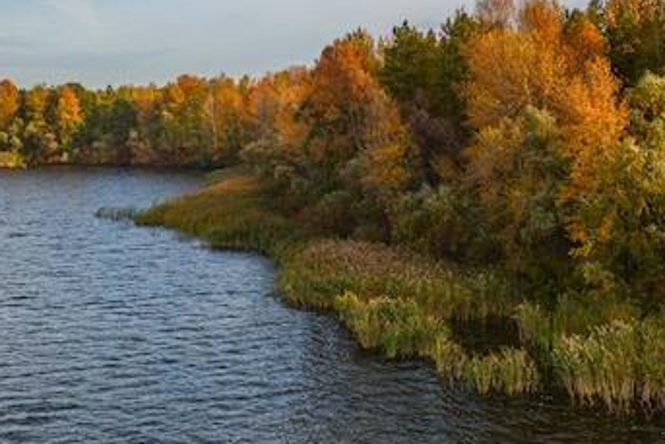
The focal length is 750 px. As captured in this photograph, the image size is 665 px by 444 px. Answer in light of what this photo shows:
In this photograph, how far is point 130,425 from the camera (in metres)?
29.0

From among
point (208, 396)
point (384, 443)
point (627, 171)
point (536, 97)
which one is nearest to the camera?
point (384, 443)

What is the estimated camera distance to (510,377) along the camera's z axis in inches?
1213

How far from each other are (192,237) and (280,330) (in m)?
31.8

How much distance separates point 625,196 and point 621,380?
1277 cm

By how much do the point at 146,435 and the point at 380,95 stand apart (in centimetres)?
4365

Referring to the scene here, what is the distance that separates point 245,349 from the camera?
38.1m

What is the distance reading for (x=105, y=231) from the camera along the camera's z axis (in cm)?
7415

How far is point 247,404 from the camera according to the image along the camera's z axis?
102ft

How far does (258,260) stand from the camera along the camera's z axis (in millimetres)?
61049

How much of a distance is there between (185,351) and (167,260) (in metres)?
23.3

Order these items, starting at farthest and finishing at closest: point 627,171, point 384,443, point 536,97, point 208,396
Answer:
1. point 536,97
2. point 627,171
3. point 208,396
4. point 384,443

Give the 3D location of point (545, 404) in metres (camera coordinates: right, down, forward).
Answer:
(8.53, 7.28, 29.52)

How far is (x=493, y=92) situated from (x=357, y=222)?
1925cm

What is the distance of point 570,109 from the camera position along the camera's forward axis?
133 feet

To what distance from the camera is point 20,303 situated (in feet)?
154

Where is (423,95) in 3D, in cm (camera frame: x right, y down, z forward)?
(797, -1098, 6463)

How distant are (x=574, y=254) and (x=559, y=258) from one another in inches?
171

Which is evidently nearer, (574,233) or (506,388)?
(506,388)

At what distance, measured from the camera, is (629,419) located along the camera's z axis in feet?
91.1

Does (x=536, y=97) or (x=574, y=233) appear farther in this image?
(x=536, y=97)

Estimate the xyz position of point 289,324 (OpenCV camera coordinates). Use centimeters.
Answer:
(-234, 575, 4233)
